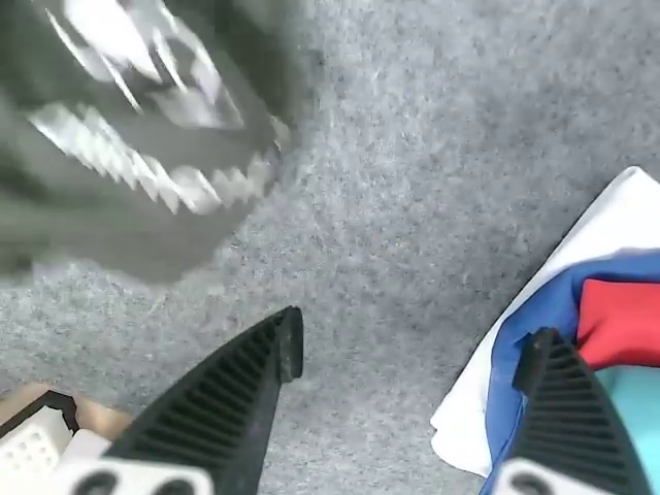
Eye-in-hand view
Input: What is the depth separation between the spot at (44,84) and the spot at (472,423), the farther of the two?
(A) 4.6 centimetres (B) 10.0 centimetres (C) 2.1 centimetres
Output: A
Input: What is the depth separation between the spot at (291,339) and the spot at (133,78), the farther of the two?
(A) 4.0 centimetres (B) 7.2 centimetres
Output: B
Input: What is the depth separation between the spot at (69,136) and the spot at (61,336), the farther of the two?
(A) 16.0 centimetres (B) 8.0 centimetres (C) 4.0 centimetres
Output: C
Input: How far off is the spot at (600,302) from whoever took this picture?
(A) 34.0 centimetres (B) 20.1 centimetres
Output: B
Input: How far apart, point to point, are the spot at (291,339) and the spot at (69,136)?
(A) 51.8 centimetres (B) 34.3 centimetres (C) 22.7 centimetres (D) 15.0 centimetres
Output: D
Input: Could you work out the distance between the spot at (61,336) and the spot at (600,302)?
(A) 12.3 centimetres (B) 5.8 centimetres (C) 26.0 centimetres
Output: C
